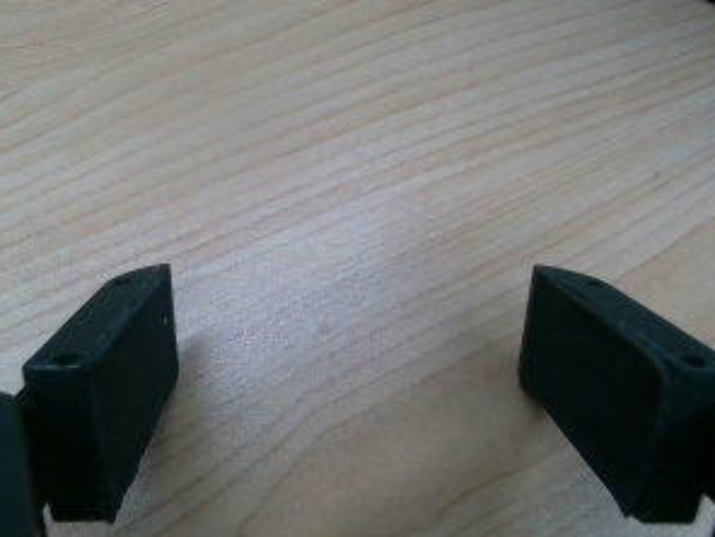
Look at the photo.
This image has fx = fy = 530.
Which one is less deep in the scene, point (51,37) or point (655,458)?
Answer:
point (655,458)
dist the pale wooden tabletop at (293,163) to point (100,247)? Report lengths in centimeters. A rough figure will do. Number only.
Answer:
6
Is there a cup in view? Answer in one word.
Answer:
No
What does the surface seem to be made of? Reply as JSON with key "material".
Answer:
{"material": "wood"}
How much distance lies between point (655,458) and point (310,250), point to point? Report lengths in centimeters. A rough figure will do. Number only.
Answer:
10
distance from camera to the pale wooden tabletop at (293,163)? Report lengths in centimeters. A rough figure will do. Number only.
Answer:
16
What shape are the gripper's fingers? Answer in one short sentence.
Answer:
They are blocky, with flat sides.
